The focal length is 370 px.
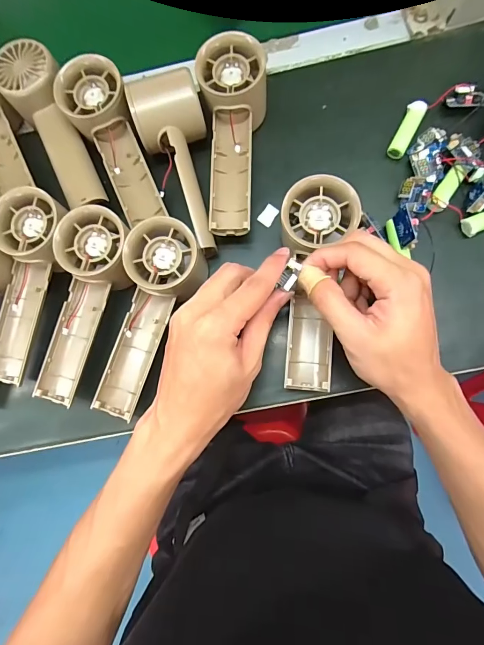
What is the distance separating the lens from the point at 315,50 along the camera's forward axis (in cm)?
35.0

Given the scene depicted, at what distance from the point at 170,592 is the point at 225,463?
0.633 feet

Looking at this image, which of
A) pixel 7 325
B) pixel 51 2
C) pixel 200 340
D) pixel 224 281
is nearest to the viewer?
pixel 200 340

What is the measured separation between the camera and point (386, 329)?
22.3 cm

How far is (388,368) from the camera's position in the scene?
233 mm

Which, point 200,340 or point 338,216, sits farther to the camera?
point 338,216

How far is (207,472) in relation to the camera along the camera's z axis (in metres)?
0.467

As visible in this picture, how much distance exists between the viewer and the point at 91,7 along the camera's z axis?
23.86 inches

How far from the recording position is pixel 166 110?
29.5 centimetres

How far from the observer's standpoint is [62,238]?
28.7 centimetres

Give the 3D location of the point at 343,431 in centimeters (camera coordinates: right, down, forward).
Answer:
(13.4, 14.3, 48.2)

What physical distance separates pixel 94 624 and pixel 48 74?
0.429 meters

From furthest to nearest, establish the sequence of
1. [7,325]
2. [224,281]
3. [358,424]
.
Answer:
1. [358,424]
2. [7,325]
3. [224,281]

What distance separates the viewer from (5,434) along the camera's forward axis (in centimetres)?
32.8

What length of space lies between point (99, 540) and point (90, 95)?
348 mm

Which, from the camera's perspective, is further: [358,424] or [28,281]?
[358,424]

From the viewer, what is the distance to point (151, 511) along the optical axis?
9.77 inches

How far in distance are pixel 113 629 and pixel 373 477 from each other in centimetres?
31.7

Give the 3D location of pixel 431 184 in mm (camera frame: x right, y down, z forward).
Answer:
(160, -116, 308)

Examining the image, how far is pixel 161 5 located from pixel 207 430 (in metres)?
0.785

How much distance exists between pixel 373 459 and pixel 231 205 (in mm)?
354

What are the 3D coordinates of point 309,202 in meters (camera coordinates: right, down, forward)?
(0.051, -0.091, 0.277)

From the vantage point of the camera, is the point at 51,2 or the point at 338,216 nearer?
the point at 338,216
